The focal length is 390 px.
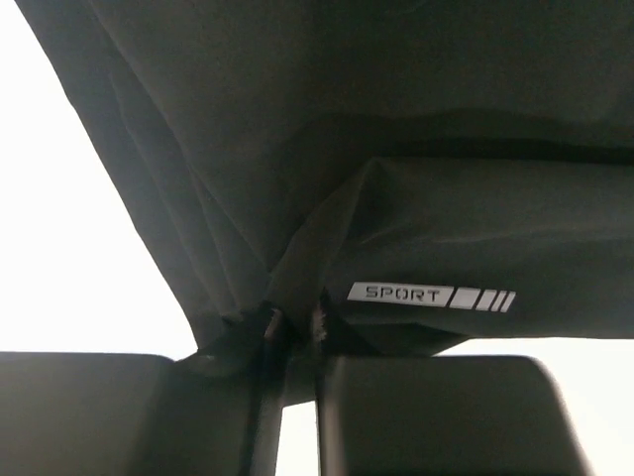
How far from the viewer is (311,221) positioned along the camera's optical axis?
0.136 metres

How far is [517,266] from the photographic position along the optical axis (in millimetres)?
161

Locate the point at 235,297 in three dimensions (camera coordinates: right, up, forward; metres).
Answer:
(-0.034, -0.024, 0.161)

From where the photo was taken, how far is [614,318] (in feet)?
0.577

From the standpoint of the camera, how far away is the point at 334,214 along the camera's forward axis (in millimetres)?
132

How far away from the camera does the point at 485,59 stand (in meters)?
0.112

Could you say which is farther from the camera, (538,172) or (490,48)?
(538,172)

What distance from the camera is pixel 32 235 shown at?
14.8 centimetres

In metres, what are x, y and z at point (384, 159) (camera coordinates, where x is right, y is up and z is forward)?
(0.022, 0.027, 0.129)

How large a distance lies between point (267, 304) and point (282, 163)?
0.047 m

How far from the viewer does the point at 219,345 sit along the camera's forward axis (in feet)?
0.280

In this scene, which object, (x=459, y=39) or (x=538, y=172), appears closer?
(x=459, y=39)

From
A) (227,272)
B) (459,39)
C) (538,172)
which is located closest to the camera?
(459,39)

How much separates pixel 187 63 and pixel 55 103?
0.046 metres

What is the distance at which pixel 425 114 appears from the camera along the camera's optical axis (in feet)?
0.402

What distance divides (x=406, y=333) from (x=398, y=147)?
0.095 m

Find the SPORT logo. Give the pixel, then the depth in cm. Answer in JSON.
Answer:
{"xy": [431, 296], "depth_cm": 16.7}

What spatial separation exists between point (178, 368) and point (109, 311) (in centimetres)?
16.4
